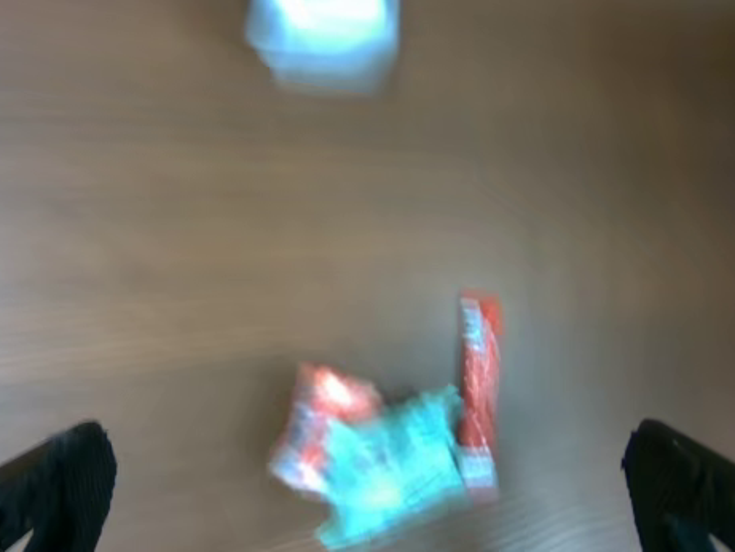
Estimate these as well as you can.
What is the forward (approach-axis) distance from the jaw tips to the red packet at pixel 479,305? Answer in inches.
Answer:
12.2 in
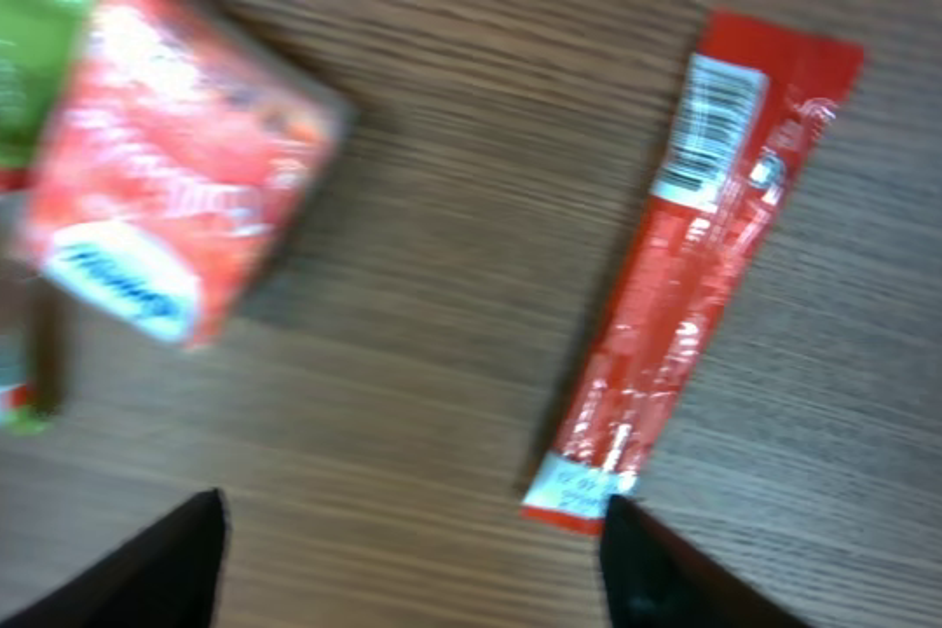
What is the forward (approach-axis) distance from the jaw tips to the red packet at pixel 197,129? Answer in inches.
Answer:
2.1 in
